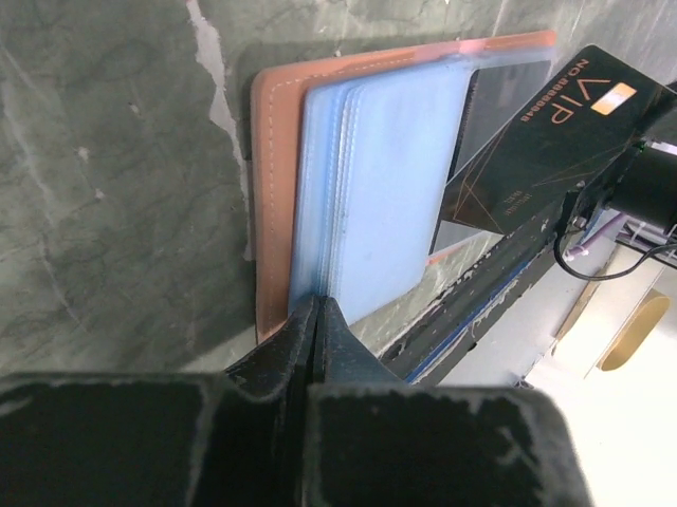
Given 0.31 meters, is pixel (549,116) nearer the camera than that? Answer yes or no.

Yes

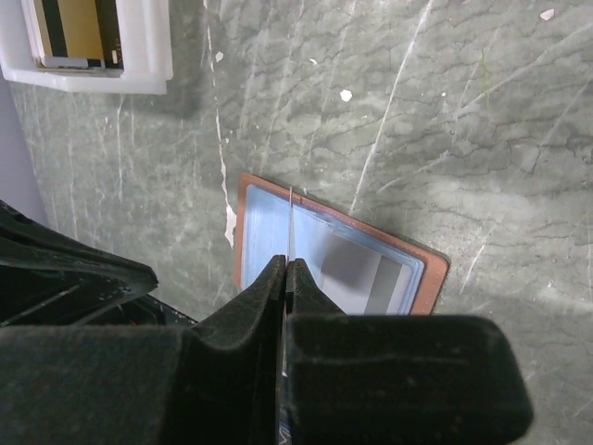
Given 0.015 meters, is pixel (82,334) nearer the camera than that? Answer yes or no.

No

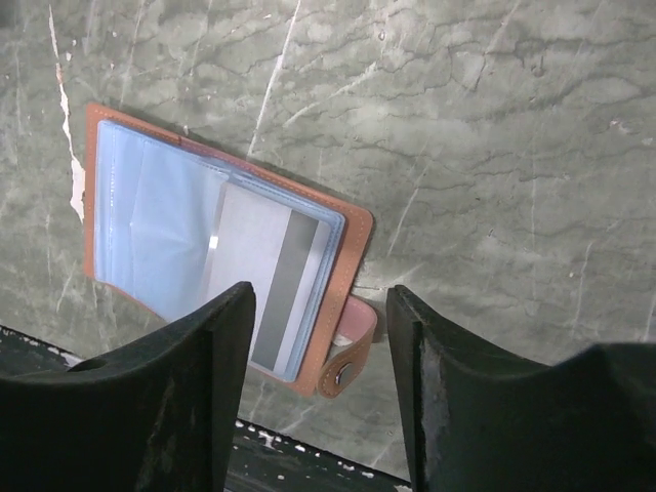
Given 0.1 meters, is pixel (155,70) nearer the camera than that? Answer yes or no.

No

